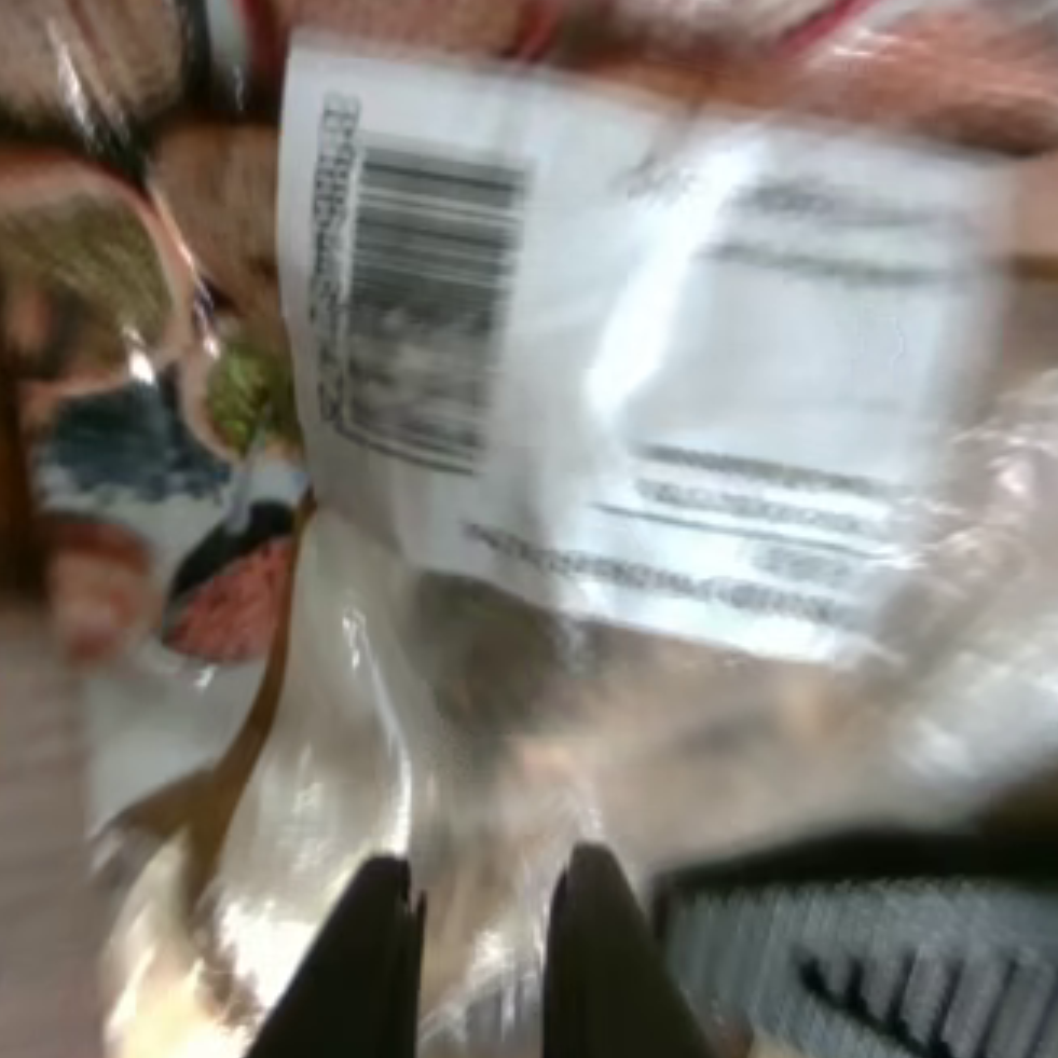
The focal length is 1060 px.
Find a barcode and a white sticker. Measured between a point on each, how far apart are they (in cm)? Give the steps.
Barcode: at (438, 198), depth: about 9.3 cm
White sticker: at (639, 305), depth: about 9.8 cm
Gap in the image plane: about 2.0 cm
Depth gap = 9.8 - 9.3 = 0.5 cm
Total distance = sqrt(gap in the image plane^2 + depth gap^2) = sqrt(2.0^2 + 0.5^2) = 2.1 cm
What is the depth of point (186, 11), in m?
0.08
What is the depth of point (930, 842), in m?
0.12
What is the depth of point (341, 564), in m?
0.11
